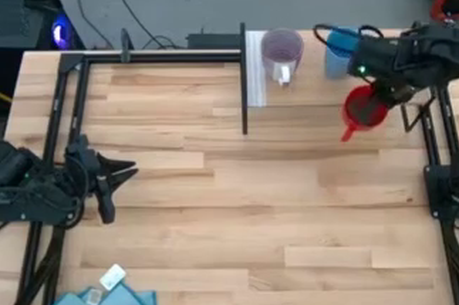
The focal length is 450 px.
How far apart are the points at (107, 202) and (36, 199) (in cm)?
12.8
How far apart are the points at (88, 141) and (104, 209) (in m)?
0.149
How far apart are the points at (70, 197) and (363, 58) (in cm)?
57.7
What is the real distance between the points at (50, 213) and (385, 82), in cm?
60.5
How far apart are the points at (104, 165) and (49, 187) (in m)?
0.151
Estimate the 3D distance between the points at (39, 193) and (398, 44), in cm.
62.0
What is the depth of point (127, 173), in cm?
89.6
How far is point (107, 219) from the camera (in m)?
0.831
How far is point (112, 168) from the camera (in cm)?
90.7
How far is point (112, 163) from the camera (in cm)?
89.6
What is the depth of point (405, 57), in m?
0.675
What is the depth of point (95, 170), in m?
0.813
